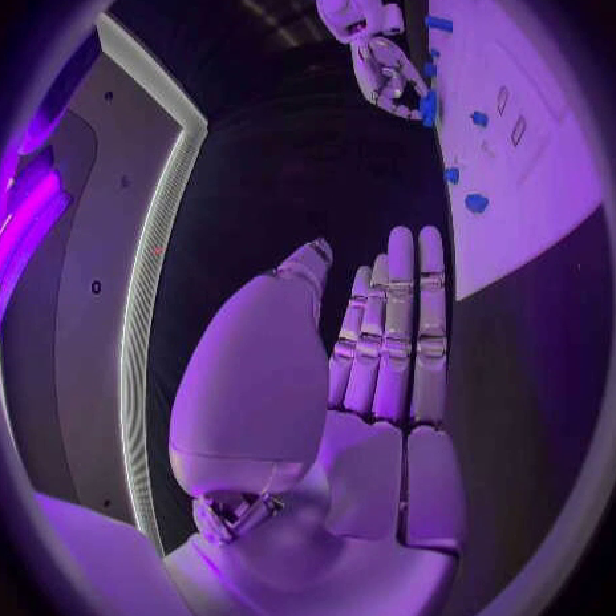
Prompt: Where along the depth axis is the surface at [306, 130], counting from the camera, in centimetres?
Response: 79.7 centimetres

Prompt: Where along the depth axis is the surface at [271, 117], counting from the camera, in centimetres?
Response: 91.5 centimetres

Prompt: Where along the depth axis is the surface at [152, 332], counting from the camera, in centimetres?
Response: 105.1 centimetres

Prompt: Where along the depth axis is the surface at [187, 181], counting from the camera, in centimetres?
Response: 115.2 centimetres

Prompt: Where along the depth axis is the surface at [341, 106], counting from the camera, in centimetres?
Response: 73.5 centimetres

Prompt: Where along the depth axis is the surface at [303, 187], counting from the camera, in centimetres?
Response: 75.2 centimetres

